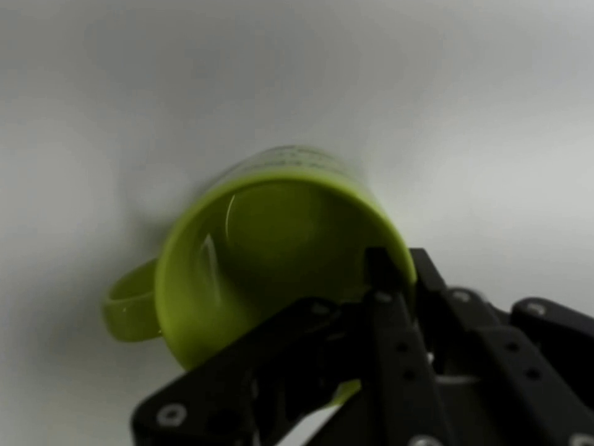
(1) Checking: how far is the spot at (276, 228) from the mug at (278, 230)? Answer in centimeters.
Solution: 0.1 cm
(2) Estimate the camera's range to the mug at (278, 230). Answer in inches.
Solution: 8.8 in
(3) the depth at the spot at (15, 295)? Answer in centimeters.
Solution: 25.3 cm
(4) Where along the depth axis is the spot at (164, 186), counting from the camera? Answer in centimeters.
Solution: 23.6 cm
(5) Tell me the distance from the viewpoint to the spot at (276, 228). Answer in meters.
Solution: 0.223 m
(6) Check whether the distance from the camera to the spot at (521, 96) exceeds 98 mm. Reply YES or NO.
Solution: YES
